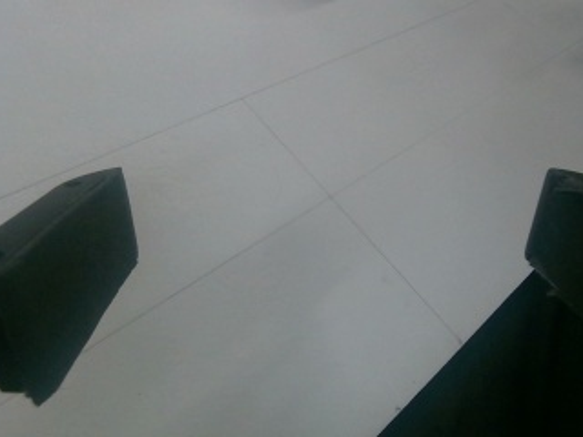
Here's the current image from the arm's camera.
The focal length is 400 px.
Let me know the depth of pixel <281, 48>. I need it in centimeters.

29.7 cm

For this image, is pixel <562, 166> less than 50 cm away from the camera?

yes

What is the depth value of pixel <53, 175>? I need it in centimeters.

21.6 cm

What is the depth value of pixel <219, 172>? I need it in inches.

9.2 in

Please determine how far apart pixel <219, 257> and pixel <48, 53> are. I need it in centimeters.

18.1 cm

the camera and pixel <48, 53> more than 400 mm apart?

no

